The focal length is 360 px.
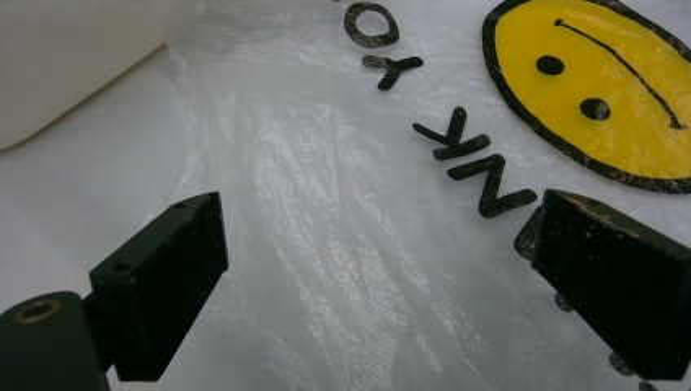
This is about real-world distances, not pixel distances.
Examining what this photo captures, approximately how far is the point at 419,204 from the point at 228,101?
0.097 metres

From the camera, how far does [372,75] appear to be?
17.0 centimetres

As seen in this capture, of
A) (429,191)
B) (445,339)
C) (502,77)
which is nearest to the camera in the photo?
(445,339)

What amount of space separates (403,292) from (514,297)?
1.47 inches

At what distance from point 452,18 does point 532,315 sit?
0.507ft

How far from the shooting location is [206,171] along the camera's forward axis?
0.471 feet

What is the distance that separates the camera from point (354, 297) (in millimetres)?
120

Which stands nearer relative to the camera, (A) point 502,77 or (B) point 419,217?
(B) point 419,217

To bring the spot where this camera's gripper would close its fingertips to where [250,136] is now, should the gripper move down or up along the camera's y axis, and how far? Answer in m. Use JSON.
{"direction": "up", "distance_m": 0.032}

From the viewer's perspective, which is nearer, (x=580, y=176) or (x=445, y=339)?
(x=445, y=339)

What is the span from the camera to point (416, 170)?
0.144 metres

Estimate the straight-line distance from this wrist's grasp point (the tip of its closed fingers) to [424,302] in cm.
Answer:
3.5

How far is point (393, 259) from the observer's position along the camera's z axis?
4.96 inches

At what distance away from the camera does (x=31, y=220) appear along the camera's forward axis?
0.135 metres

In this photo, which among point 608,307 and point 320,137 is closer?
point 608,307

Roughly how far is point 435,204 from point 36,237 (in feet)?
0.495

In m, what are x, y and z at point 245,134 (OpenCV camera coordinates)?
(-0.043, -0.026, 0.153)

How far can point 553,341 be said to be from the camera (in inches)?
4.43

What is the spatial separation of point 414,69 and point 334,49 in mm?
41

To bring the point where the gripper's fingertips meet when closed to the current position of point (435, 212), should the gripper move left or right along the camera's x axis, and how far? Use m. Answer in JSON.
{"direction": "right", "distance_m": 0.026}

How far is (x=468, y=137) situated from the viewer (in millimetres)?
152

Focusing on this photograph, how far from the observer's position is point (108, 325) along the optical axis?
2.38 inches

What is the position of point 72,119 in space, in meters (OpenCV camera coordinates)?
(-0.122, -0.034, 0.158)

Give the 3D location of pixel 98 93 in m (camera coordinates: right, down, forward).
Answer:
(-0.116, -0.048, 0.165)

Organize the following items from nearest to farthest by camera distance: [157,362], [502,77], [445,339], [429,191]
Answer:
[157,362], [445,339], [429,191], [502,77]

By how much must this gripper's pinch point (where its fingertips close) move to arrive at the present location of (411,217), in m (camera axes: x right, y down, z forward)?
(0.016, 0.002, 0.021)

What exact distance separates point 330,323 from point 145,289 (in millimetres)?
66
